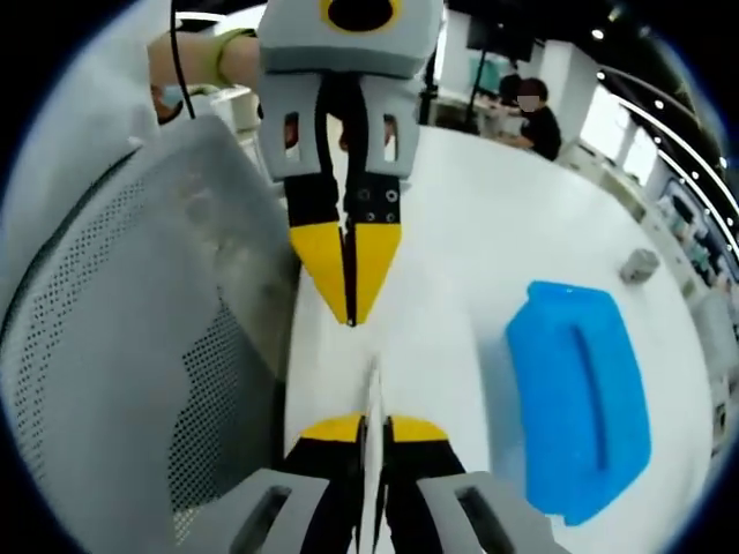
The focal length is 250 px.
- Quick check: how far is point (490, 434) from the point at (372, 396), in cm?
- Just about 8.7 centimeters.
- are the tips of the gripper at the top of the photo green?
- no, the tips of that gripper are yellow and black.
- I'd like the distance from the camera to the point at (372, 396). Measure in cm.
- It's 14.4 centimeters away.
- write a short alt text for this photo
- a fisheye view of two grippers facing each other over a white table in a bright indoor workspace.
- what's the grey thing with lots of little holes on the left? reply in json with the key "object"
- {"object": "perforated grey basket or bin"}
